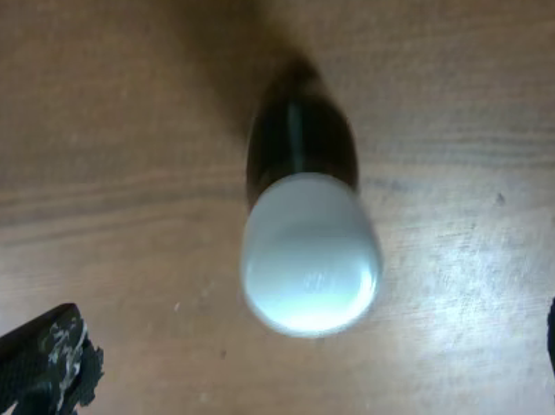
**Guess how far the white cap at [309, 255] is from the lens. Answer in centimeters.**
Its depth is about 8.8 centimeters.

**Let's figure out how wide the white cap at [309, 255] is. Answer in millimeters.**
It's about 28 millimeters across.

